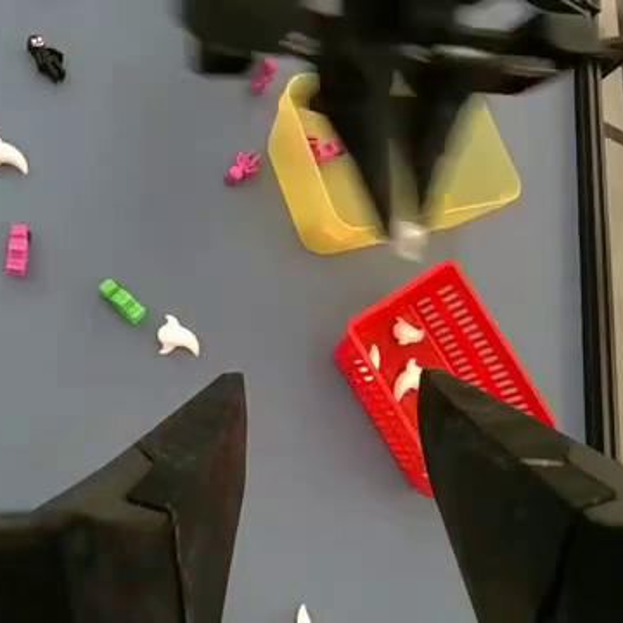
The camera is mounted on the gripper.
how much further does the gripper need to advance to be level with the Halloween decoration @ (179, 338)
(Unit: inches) 9.9
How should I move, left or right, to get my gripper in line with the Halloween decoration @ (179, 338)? left
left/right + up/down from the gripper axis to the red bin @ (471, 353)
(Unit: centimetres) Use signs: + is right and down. 13.9, 13.0
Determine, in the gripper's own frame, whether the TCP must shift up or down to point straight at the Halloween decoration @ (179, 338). down
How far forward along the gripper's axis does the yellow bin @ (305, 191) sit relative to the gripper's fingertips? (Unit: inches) 12.7
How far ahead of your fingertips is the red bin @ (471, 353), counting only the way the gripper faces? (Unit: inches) 12.0
